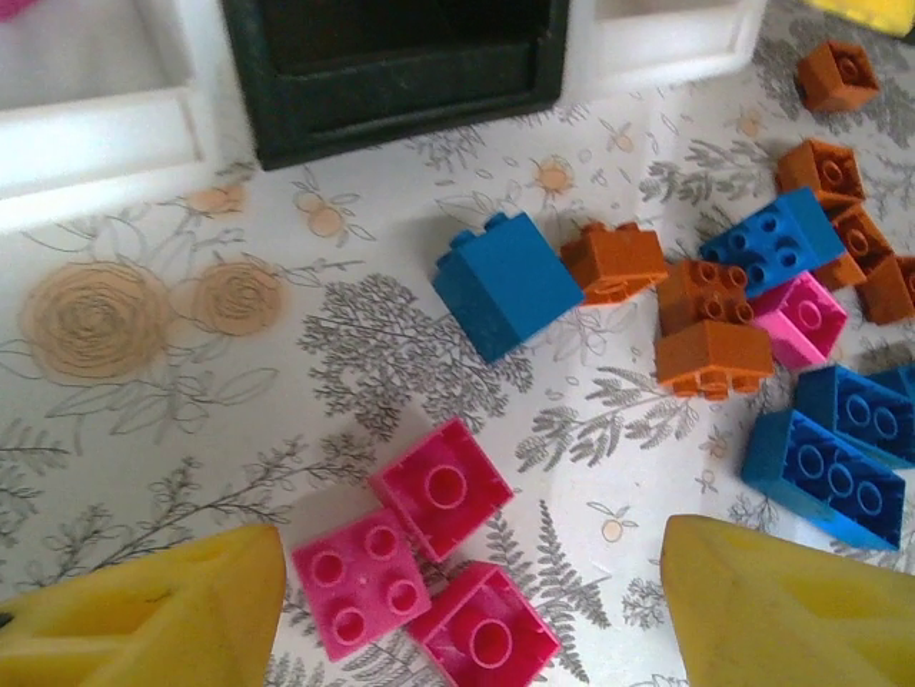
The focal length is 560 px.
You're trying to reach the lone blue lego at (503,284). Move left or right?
right
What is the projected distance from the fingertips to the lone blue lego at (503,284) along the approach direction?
106 millimeters
